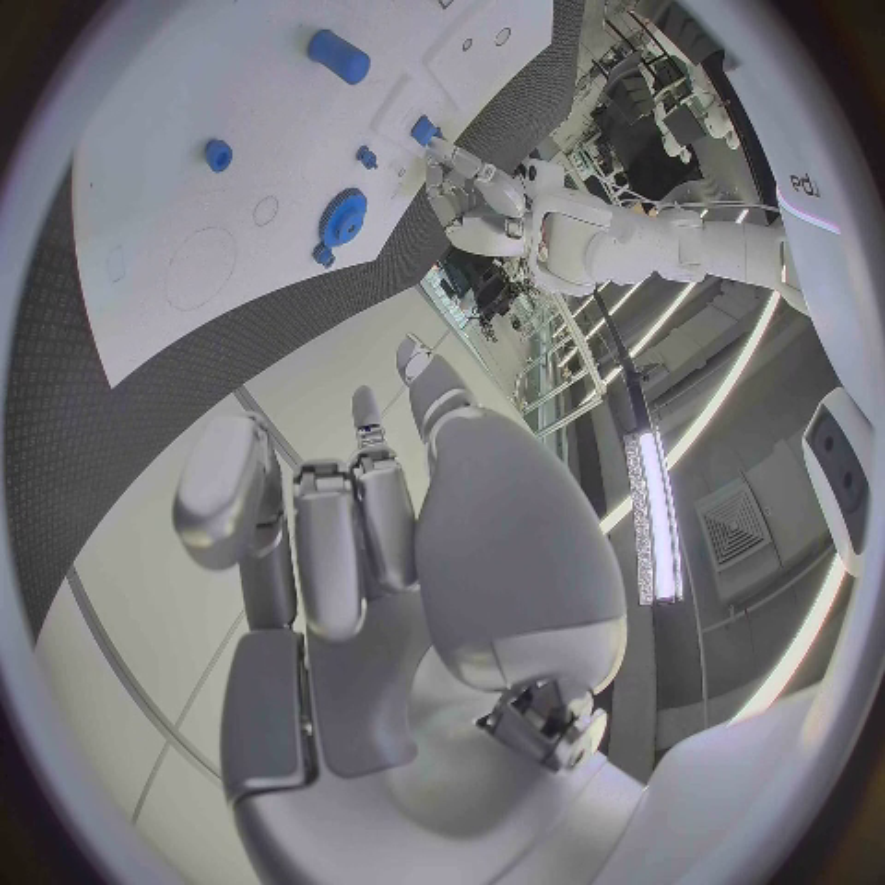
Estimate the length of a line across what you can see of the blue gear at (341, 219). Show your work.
Real size ≈ 5.7 cm
Edge pixels: (329, 245), (357, 190)
Apparent size = √((357 - 329)² + (245 - 190)²) = 62 px
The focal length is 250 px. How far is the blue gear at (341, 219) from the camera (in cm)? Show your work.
Depth = focal length × real size / apparent size = 250 × 5.7 / 62 = 23.0 cm
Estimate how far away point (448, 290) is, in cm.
191.1
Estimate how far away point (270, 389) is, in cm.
77.9
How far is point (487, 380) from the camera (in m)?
1.439
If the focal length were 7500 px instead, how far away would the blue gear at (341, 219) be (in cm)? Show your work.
Depth = focal length × real size / apparent size = 7500 × 5.7 / 62 = 689.5 cm
